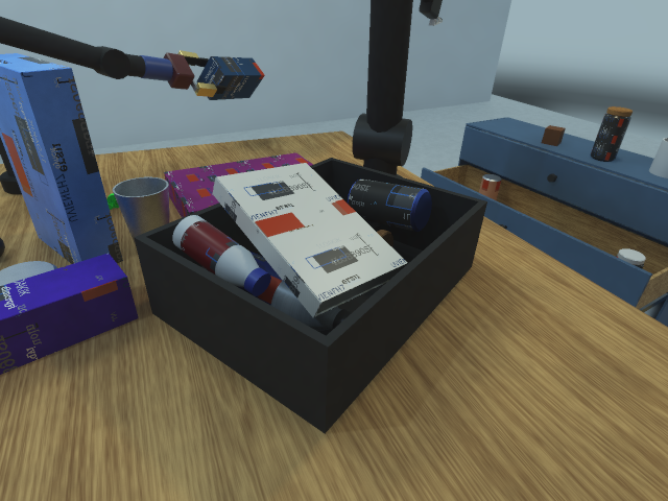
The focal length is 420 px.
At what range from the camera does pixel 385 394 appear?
0.48 meters

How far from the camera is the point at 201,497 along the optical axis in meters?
0.37

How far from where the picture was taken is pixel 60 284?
0.51 meters

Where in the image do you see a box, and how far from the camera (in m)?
(232, 76), 1.131 m

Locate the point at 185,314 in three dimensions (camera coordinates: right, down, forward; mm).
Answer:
(-182, 79, 517)

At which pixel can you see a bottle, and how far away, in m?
(220, 255), 0.477 m

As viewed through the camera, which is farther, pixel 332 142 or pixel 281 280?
pixel 332 142

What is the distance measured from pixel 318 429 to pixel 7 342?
14.14 inches

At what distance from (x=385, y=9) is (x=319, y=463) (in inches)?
27.31

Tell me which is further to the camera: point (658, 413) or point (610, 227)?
point (610, 227)

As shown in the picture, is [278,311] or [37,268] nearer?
[278,311]

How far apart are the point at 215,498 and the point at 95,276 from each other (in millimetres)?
314

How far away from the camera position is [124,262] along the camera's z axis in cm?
68.4

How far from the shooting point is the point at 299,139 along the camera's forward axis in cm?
129.2

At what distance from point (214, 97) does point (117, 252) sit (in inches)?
25.57

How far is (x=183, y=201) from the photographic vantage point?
0.77 meters

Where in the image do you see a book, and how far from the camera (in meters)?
(308,235), 0.503 meters

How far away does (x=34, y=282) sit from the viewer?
0.52 m

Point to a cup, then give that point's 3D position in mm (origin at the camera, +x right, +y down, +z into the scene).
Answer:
(145, 207), at (-302, -70, 679)

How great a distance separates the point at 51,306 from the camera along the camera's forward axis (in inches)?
19.15

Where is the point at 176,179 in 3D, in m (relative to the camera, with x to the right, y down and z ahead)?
(-0.318, -0.145, 0.855)
